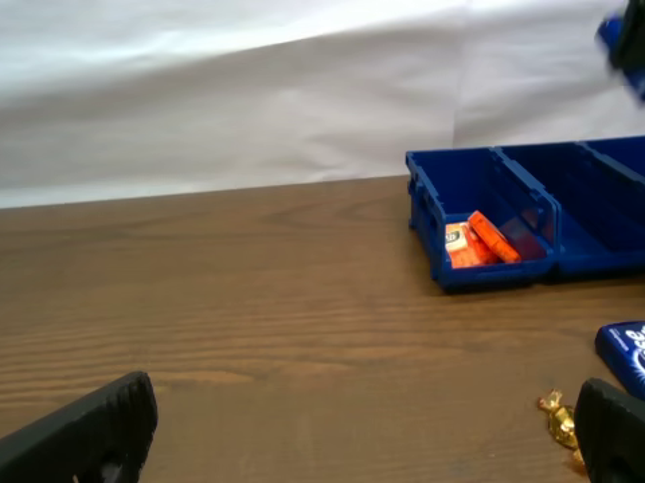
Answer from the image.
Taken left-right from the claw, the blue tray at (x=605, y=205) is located 23.1 cm to the right.
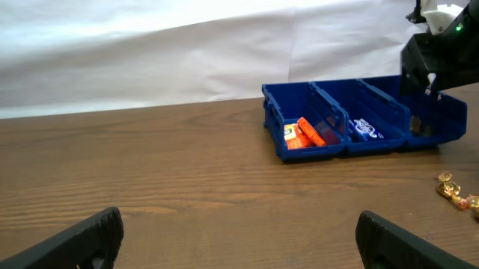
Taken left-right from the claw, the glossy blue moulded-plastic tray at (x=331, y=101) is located 13.8 cm to the right.
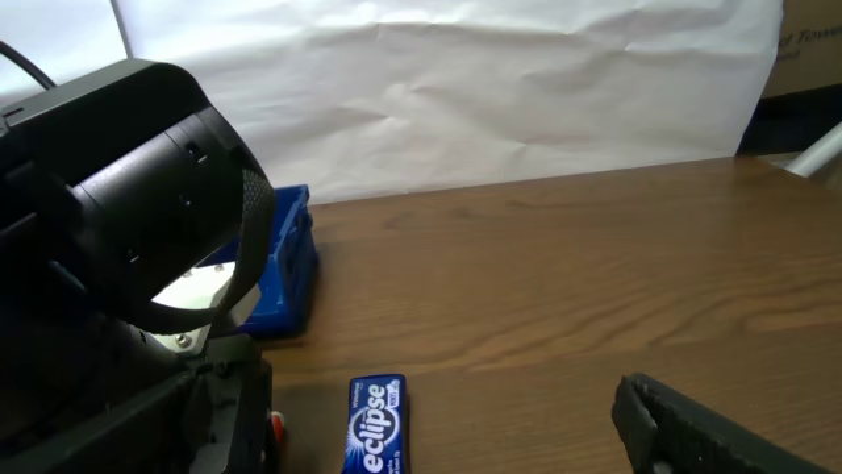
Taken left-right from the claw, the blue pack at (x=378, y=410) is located 2.8 cm to the left.
